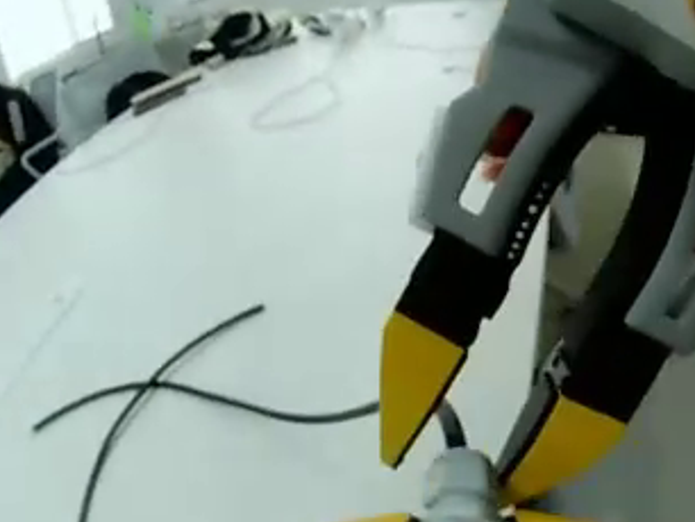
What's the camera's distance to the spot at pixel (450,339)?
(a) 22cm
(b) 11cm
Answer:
b
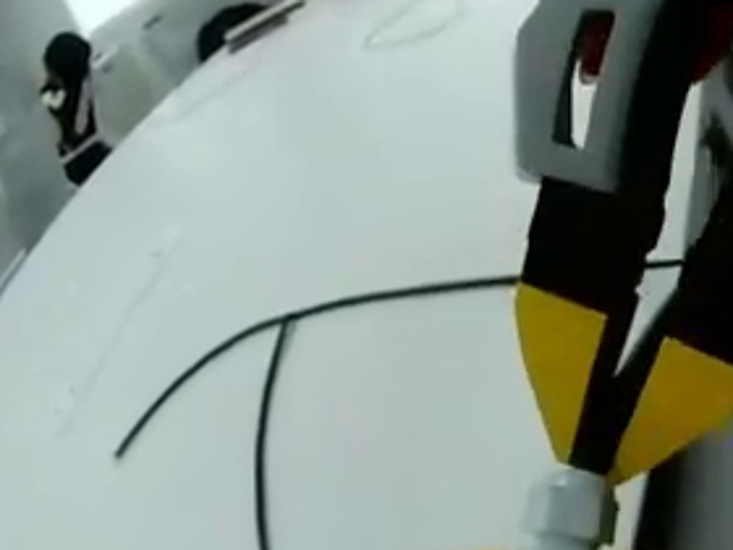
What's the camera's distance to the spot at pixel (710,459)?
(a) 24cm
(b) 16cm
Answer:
a
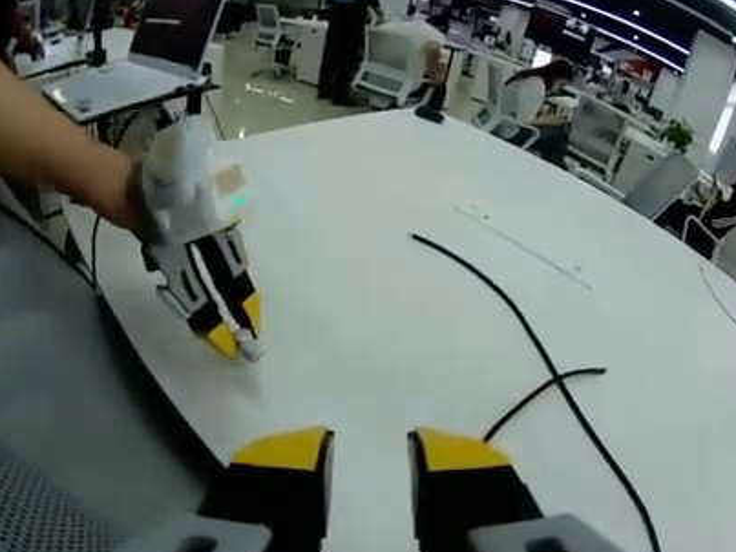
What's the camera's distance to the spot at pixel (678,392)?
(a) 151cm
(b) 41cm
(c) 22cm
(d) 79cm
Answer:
b
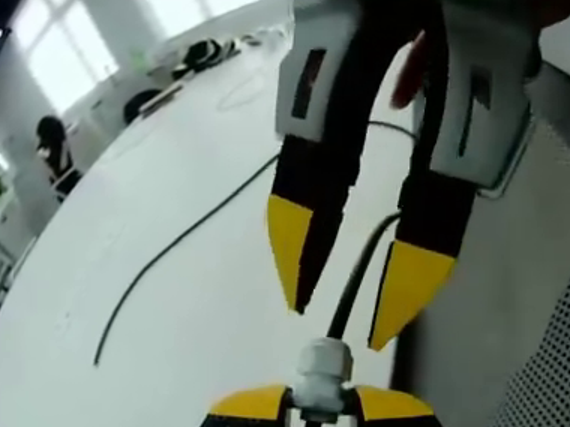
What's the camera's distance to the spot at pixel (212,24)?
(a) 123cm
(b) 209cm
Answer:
b
